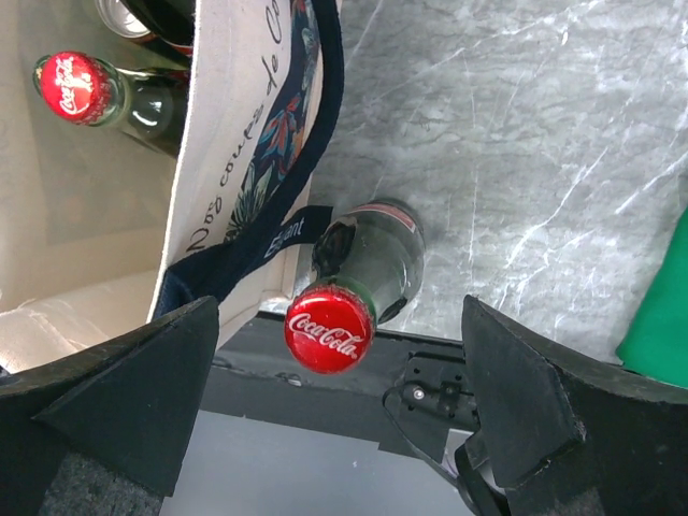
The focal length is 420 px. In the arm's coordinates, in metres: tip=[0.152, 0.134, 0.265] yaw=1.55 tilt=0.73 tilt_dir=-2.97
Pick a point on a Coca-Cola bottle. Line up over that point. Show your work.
Coca-Cola bottle: pixel (369, 255)
Spot straight below the gripper: (336, 307)
Offset right in the picture ≈ 0.007 m
Offset up in the picture ≈ 0.013 m
Picture right, in the arm's axes = (cos(yaw), sin(yaw)) = (cos(1.55), sin(1.55)) = (0.021, 1.000)
Picture up, in the arm's axes = (-sin(yaw), cos(yaw)) = (-1.000, 0.021)
Move = offset right × picture right + offset up × picture up = 0.007 × (0.021, 1.000) + 0.013 × (-1.000, 0.021) = (-0.013, 0.007) m
New position = tip + move = (0.152, 0.134) + (-0.013, 0.007) = (0.139, 0.141) m
Distance to move = √((-0.013)² + 0.007²) = 0.015 m
Lined up to begin with (within 0.02 m)? 0.015 < 0.02, so yes
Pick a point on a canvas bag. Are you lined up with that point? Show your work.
Canvas bag: pixel (84, 273)
Spot straight below the gripper: (336, 307)
Offset right in the picture ≈ -0.223 m
Offset up in the picture ≈ -0.022 m, after correcting for the viewing angle (in raw pixels, the point is above the landing spot)
Picture right, in the arm's axes = (cos(yaw), sin(yaw)) = (cos(1.55), sin(1.55)) = (0.021, 1.000)
Picture up, in the arm's axes = (-sin(yaw), cos(yaw)) = (-1.000, 0.021)
Move = offset right × picture right + offset up × picture up = -0.223 × (0.021, 1.000) + (-0.022) × (-1.000, 0.021) = (0.017, -0.223) m
New position = tip + move = (0.152, 0.134) + (0.017, -0.223) = (0.169, -0.089) m
Distance to move = √(0.017² + (-0.223)²) = 0.224 m
Lined up (within 0.02 m)? 0.224 ≥ 0.02, so no
